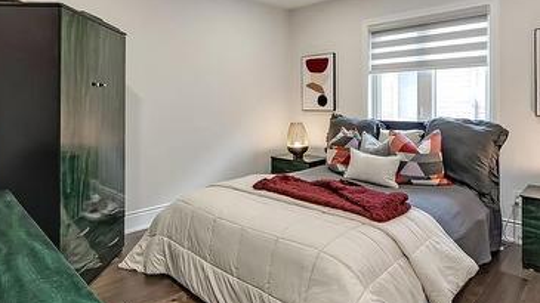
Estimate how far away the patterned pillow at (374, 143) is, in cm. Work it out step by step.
Edge pixels: (360, 141), (389, 150)
True size ~ 26.0 cm
Apparent size = sqrt((389 - 360)**2 + (150 - 141)**2) = 30 px
Focal length ~ 350 px
Distance from the camera = focal length * true size / apparent size = 350 * 26.0 / 30 = 303.3 cm
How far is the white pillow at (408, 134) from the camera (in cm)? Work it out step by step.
Edge pixels: (379, 133), (421, 137)
True size ~ 36.8 cm
Apparent size = sqrt((421 - 379)**2 + (137 - 133)**2) = 42 px
Distance from the camera = focal length * true size / apparent size = 350 * 36.8 / 42 = 306.7 cm
